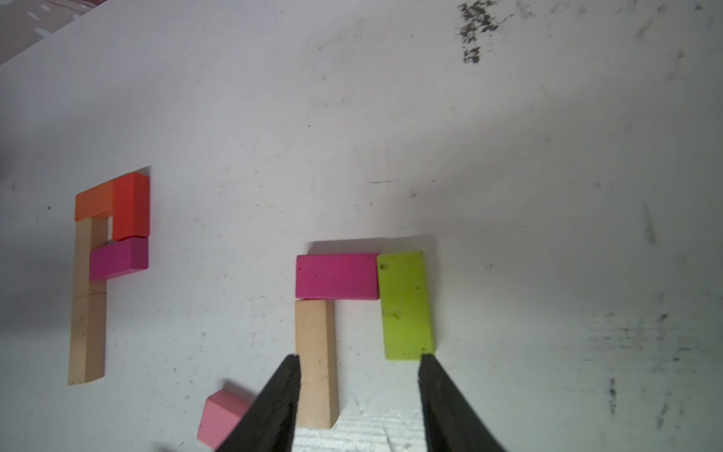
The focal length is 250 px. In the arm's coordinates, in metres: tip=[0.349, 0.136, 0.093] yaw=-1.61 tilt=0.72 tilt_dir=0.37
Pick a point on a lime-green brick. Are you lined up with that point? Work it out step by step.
Lime-green brick: at (407, 306)
Going straight down, the gripper lands at: (396, 332)
Offset right in the image ~ 0.007 m
Offset up in the image ~ 0.014 m
Image right, in the arm's axes = (cos(yaw), sin(yaw)) = (cos(-1.61), sin(-1.61)) = (-0.039, -0.999)
Image up, in the arm's axes = (-sin(yaw), cos(yaw)) = (0.999, -0.039)
Move = offset right * image right + offset up * image up = 0.007 * (-0.039, -0.999) + 0.014 * (0.999, -0.039) = (0.014, -0.008) m
Goal = tip + move = (0.349, 0.136) + (0.014, -0.008) = (0.363, 0.128) m
Length of the move = sqrt(0.014**2 + (-0.008)**2) = 0.016 m
Lined up (within 0.02 m)? 0.016 < 0.02, so yes
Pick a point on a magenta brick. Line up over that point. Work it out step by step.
Magenta brick: at (336, 275)
Going straight down, the gripper lands at: (396, 332)
Offset right in the image ~ -0.040 m
Offset up in the image ~ 0.031 m
Image right, in the arm's axes = (cos(yaw), sin(yaw)) = (cos(-1.61), sin(-1.61)) = (-0.039, -0.999)
Image up, in the arm's axes = (-sin(yaw), cos(yaw)) = (0.999, -0.039)
Move = offset right * image right + offset up * image up = -0.040 * (-0.039, -0.999) + 0.031 * (0.999, -0.039) = (0.033, 0.039) m
Goal = tip + move = (0.349, 0.136) + (0.033, 0.039) = (0.382, 0.175) m
Length of the move = sqrt(0.033**2 + 0.039**2) = 0.051 m
Already lined up (within 0.02 m)? 0.051 >= 0.02, so no
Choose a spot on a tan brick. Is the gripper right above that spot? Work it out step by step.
Tan brick: at (317, 364)
Going straight down, the gripper lands at: (396, 332)
Offset right in the image ~ -0.053 m
Offset up in the image ~ -0.023 m
Image right, in the arm's axes = (cos(yaw), sin(yaw)) = (cos(-1.61), sin(-1.61)) = (-0.039, -0.999)
Image up, in the arm's axes = (-sin(yaw), cos(yaw)) = (0.999, -0.039)
Move = offset right * image right + offset up * image up = -0.053 * (-0.039, -0.999) + (-0.023) * (0.999, -0.039) = (-0.021, 0.054) m
Goal = tip + move = (0.349, 0.136) + (-0.021, 0.054) = (0.328, 0.190) m
Length of the move = sqrt((-0.021)**2 + 0.054**2) = 0.058 m
Lined up (within 0.02 m)? 0.058 >= 0.02, so no
